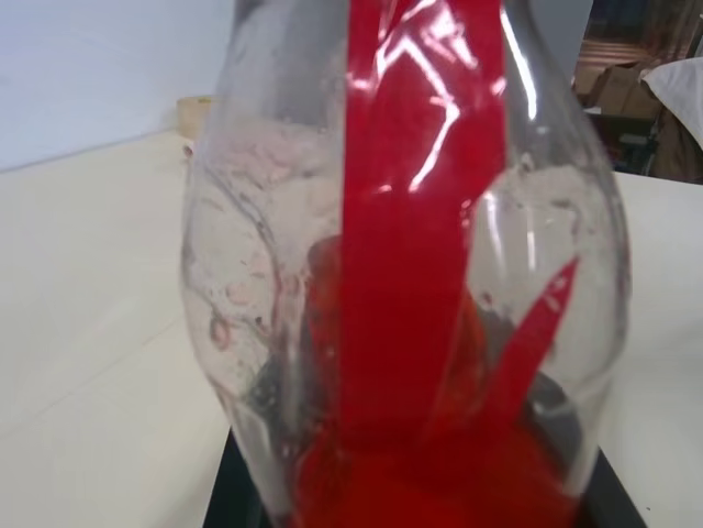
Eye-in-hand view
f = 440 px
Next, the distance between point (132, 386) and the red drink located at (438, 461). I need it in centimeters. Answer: 23.9
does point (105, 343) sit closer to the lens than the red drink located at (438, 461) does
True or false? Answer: false
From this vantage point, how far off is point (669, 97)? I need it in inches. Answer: 44.2
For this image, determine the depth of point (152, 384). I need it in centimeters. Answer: 24.7
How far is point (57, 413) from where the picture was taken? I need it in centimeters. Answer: 22.8
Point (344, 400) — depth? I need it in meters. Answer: 0.071
